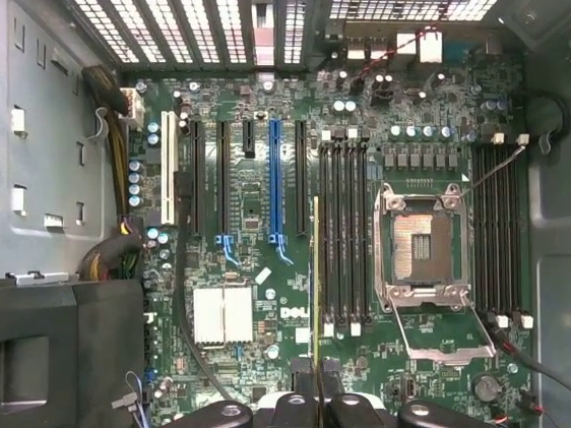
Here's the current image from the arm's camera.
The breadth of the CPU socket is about 0.075 metres.
